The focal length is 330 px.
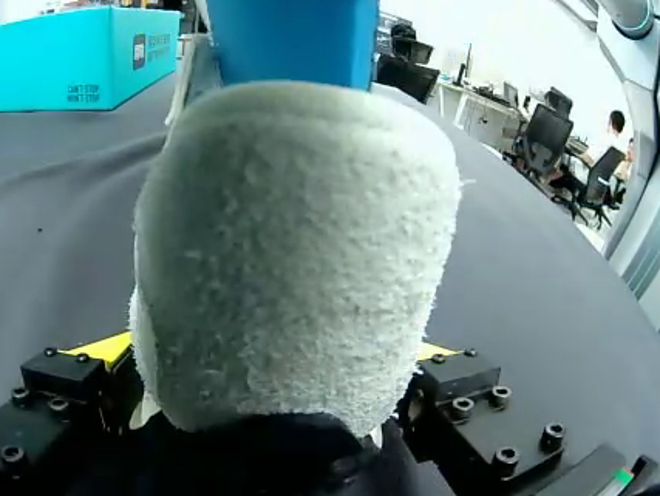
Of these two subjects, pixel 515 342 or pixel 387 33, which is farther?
pixel 387 33

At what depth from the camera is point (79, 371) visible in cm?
5.6

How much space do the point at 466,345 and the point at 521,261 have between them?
0.461 ft

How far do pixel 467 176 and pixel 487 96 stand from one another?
3096 millimetres

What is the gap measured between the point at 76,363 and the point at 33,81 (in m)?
0.45

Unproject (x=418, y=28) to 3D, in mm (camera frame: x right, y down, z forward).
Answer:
(1021, -2159, 2708)

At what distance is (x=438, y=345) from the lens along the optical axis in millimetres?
166

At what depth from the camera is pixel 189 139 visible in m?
0.04

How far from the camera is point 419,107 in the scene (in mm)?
777

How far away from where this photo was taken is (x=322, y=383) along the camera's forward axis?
0.06 metres

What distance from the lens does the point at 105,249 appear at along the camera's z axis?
0.497ft

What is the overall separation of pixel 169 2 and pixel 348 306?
246.1cm

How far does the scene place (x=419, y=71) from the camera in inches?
73.42

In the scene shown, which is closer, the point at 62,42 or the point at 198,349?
the point at 198,349

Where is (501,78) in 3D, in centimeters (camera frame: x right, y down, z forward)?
(220.3, -192.2, 318.7)

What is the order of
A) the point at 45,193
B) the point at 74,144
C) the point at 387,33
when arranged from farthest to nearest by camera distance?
the point at 387,33
the point at 74,144
the point at 45,193

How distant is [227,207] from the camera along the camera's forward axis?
4.3cm

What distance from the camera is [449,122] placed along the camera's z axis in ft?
2.29

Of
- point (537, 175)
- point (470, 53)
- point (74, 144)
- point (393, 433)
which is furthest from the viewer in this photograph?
point (537, 175)

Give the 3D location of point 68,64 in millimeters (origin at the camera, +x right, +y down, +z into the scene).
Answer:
(-315, -226, 258)

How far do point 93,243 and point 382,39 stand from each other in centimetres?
317.7

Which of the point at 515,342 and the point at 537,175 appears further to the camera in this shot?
the point at 537,175
